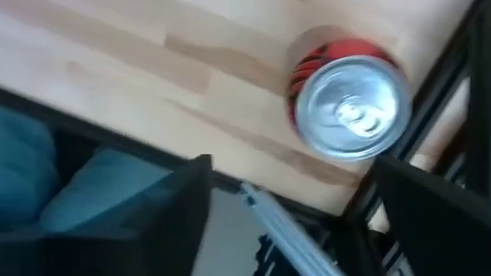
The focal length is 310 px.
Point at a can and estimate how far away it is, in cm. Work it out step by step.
Position in the image: (348, 97)
Opposite edges: (296, 131), (400, 69)
Apparent span = √((400 − 296)² + (131 − 69)²) = 121 px
Physical span ≈ 6.4 cm
Depth = focal length × physical span / apparent span = 310 × 6.4 / 121 = 16.4 cm
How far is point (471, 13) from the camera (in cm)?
24.1
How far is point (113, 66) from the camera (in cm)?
27.4
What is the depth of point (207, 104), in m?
0.286
